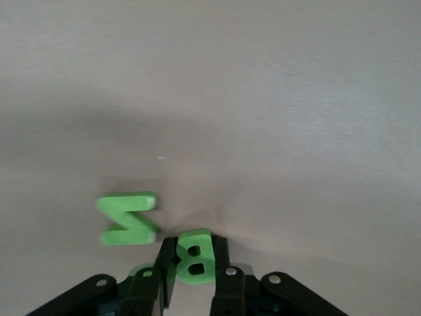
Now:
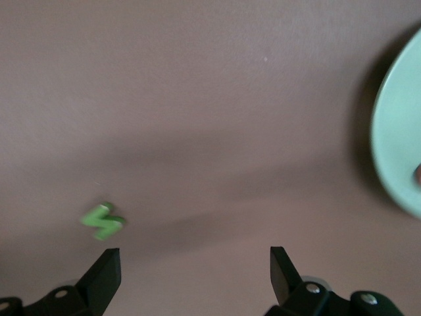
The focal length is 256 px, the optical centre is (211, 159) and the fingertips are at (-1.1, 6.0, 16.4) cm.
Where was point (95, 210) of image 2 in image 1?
[130, 197]
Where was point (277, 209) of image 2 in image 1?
out of view
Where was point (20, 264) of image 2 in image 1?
out of view
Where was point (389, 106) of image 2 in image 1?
out of view
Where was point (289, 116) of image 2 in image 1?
out of view
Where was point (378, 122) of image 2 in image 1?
out of view
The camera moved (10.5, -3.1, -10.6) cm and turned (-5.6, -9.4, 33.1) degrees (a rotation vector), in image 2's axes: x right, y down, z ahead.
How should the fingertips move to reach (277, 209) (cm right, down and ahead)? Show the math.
In image 1: out of view, so can't triangulate
Estimated depth ≈ 26.5 cm
Right of the camera = (x - centre x) × depth / focal length = (277 - 211) × 26.5 / 256 = 6.8 cm
Down from the camera = (y - centre y) × depth / focal length = (209 - 159) × 26.5 / 256 = 5.2 cm
Offset = (right, down, depth) - fingertips = (6.8, 5.2, 26.5) - (-1.1, 6.0, 16.4) = (7.9, -0.8, 10.1) cm
Between the fingers? no
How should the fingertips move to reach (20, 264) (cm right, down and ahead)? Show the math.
In image 1: out of view, so can't triangulate
Estimated depth ≈ 28.2 cm
Right of the camera ≈ -21.4 cm
Down from the camera ≈ 11.8 cm
Offset = (right, down, depth) - fingertips = (-21.4, 11.8, 28.2) - (-1.1, 6.0, 16.4) = (-20.3, 5.8, 11.8) cm
Between the fingers? no
